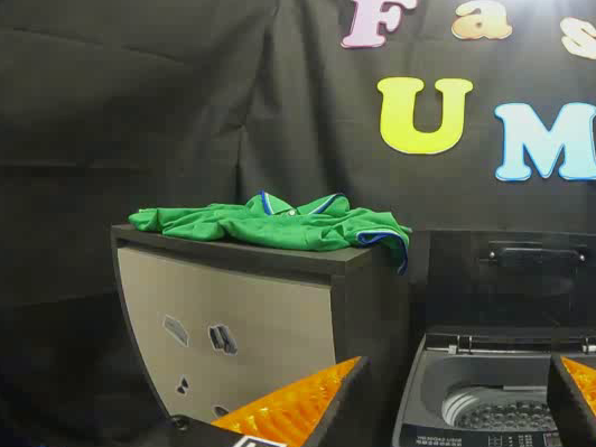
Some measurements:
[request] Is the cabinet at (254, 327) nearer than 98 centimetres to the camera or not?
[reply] yes
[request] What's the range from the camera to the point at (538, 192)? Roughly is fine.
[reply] around 95 centimetres
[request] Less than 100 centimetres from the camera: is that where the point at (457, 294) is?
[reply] yes
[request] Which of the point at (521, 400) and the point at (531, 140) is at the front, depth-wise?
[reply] the point at (521, 400)
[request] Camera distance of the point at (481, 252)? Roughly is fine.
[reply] around 52 centimetres
